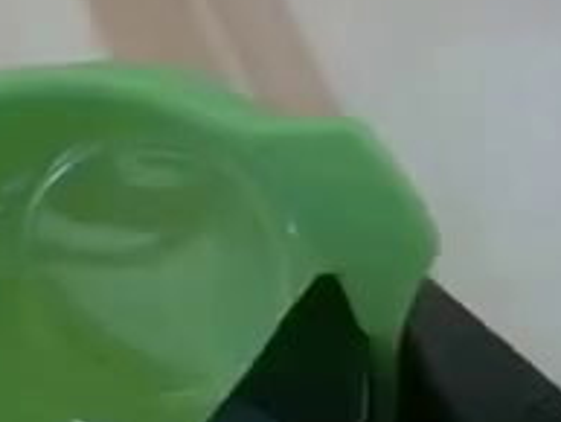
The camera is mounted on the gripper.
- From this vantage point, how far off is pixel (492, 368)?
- 8.2 centimetres
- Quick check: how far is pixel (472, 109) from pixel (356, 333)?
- 8.8 centimetres
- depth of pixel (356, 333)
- 9.2 centimetres
